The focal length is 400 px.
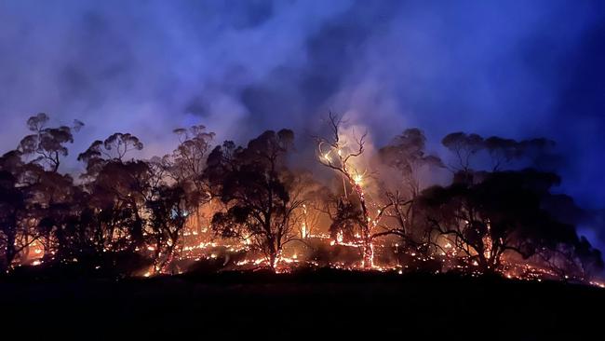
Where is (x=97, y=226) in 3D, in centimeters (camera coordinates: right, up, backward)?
(-1375, -377, -2664)

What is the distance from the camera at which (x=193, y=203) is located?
30234 mm

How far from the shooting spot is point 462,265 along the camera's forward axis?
24.1 m

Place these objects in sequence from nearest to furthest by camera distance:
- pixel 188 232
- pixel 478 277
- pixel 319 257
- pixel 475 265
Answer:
pixel 478 277
pixel 475 265
pixel 319 257
pixel 188 232

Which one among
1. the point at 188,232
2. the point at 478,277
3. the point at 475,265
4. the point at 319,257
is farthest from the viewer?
the point at 188,232

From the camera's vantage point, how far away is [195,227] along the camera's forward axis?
41094 millimetres

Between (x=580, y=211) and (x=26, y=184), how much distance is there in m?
44.0

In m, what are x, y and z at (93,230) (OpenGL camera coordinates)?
(-14.23, -4.09, -27.08)

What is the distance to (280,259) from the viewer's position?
2762 cm

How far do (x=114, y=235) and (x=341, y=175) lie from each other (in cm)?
1779

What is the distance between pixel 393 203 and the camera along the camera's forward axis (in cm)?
2667

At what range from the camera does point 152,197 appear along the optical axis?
27469 mm

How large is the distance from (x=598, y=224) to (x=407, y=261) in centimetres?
1985

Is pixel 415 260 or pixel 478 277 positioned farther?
pixel 415 260

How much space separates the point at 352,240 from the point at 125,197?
16.5 meters

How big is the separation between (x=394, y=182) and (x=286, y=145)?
11398 mm

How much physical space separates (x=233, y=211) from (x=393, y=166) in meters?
14.9

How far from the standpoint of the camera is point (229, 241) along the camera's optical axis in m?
34.1

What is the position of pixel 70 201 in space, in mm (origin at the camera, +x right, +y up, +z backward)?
(-18557, -2492, -31781)

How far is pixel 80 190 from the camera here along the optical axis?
1254 inches

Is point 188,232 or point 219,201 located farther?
point 188,232

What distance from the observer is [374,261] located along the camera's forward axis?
2809cm

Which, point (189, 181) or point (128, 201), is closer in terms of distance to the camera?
point (128, 201)
